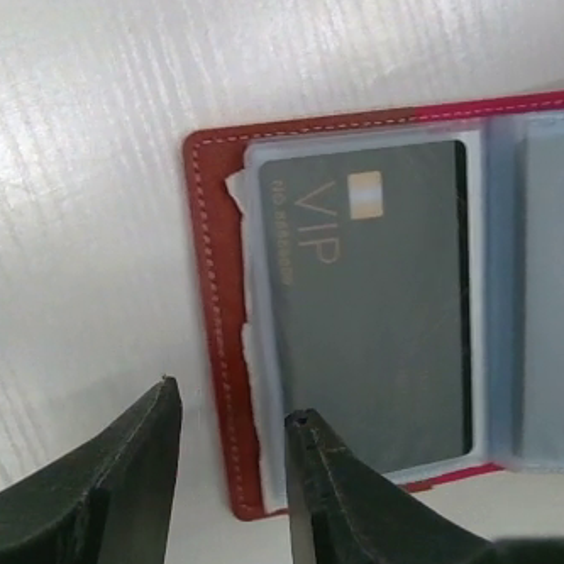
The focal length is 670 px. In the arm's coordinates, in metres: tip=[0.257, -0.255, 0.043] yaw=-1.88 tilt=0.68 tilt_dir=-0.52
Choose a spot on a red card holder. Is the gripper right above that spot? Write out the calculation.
Red card holder: pixel (212, 153)
Going straight down, the gripper lands at: (216, 390)
Gap right in the picture: about -0.001 m
Gap up in the picture: about 0.061 m
Picture right, in the arm's axes = (cos(yaw), sin(yaw)) = (cos(-1.88), sin(-1.88)) = (-0.304, -0.953)
Picture up, in the arm's axes = (-sin(yaw), cos(yaw)) = (0.953, -0.304)
Move = gap right * picture right + gap up * picture up = -0.001 * (-0.304, -0.953) + 0.061 * (0.953, -0.304) = (0.058, -0.018) m
Target = tip + move = (0.257, -0.255) + (0.058, -0.018) = (0.315, -0.273) m
Distance to move = sqrt(0.058^2 + (-0.018)^2) = 0.061 m
Lined up (within 0.02 m)? 0.061 >= 0.02, so no
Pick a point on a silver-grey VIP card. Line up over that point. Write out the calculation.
Silver-grey VIP card: pixel (363, 222)
Going straight down, the gripper lands at: (216, 390)
Gap right in the picture: about 0.036 m
Gap up in the picture: about 0.044 m
Picture right, in the arm's axes = (cos(yaw), sin(yaw)) = (cos(-1.88), sin(-1.88)) = (-0.304, -0.953)
Picture up, in the arm's axes = (-sin(yaw), cos(yaw)) = (0.953, -0.304)
Move = gap right * picture right + gap up * picture up = 0.036 * (-0.304, -0.953) + 0.044 * (0.953, -0.304) = (0.031, -0.048) m
Target = tip + move = (0.257, -0.255) + (0.031, -0.048) = (0.288, -0.303) m
Distance to move = sqrt(0.031^2 + (-0.048)^2) = 0.057 m
Lined up before the move (within 0.02 m)? 0.057 >= 0.02, so no
